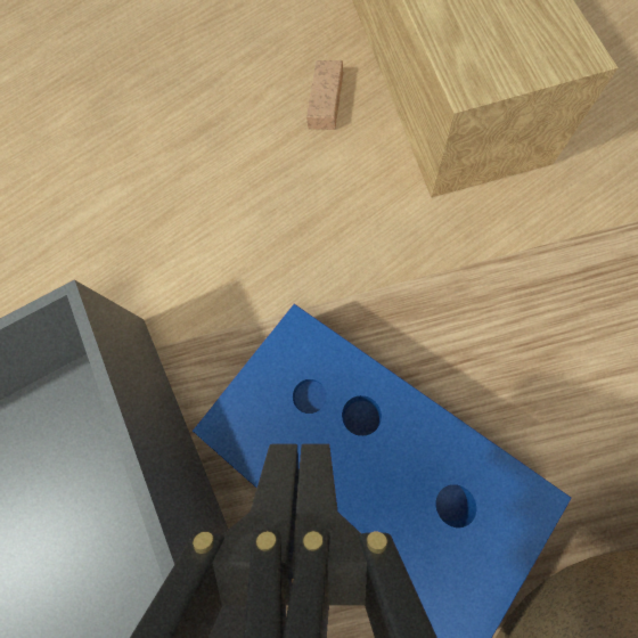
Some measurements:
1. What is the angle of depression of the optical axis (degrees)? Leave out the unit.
71
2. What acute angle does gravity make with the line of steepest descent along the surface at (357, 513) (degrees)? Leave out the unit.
90
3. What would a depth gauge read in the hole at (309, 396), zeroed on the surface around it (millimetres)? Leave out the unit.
7
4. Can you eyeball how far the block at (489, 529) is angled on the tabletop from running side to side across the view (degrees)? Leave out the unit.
37
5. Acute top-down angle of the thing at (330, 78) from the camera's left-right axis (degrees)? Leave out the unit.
83
